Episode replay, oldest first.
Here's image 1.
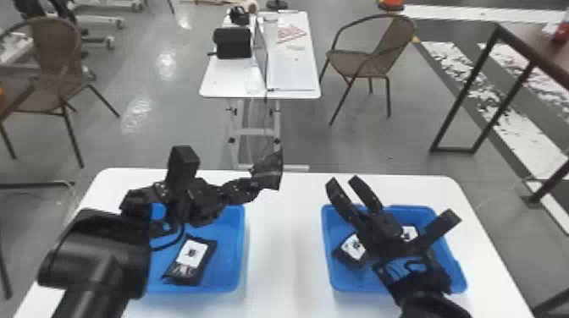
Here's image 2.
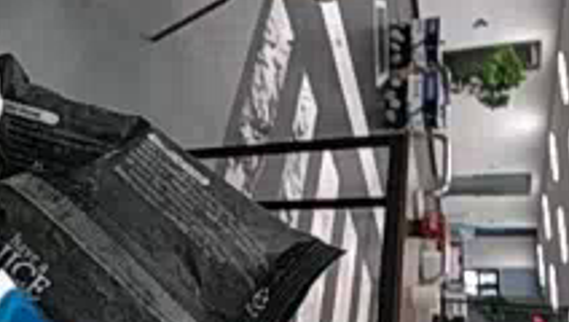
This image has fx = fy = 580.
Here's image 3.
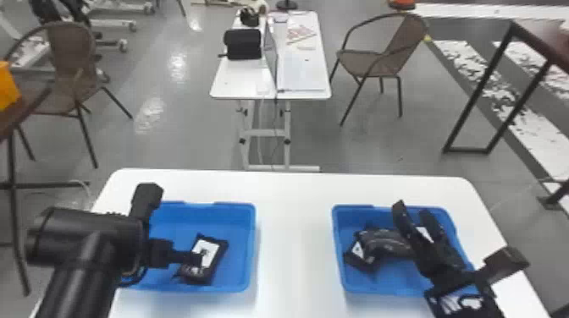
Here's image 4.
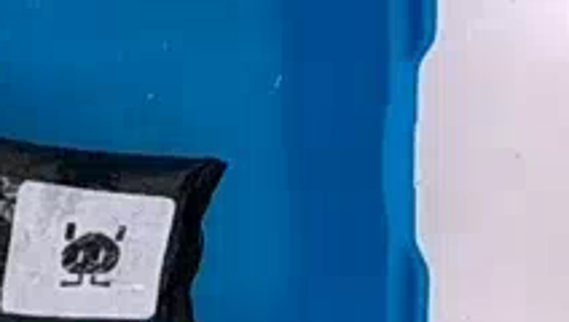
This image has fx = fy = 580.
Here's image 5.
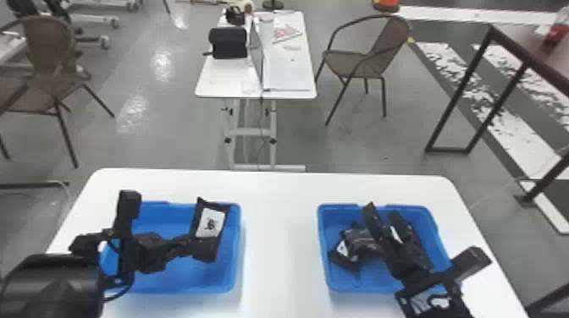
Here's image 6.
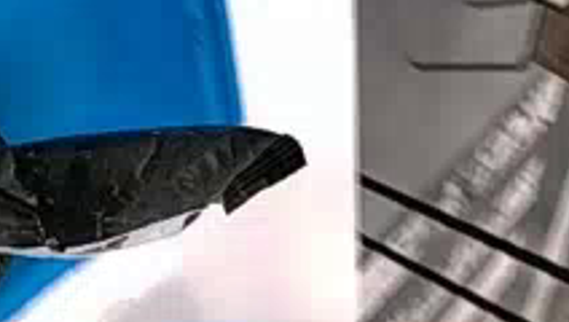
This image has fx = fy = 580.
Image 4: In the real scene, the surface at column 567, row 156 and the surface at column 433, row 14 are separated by 0.2 meters, point to point.
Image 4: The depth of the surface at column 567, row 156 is 0.4 meters.
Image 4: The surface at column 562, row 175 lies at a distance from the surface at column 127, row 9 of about 0.3 meters.
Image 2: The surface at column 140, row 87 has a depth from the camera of 2.2 meters.
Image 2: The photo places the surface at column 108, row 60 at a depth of 2.0 meters.
